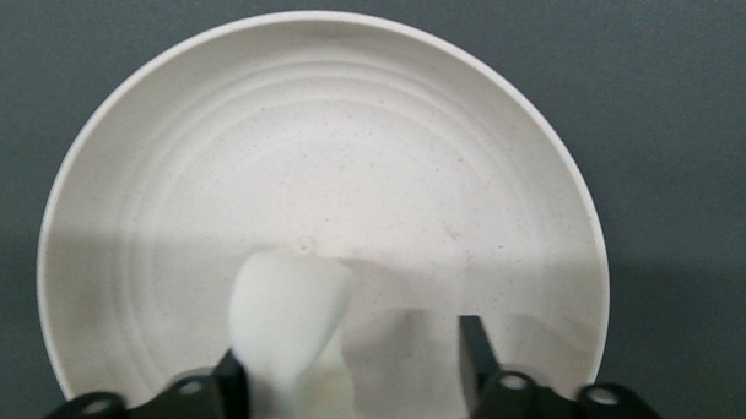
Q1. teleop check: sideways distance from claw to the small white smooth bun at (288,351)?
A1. left: 1.9 cm

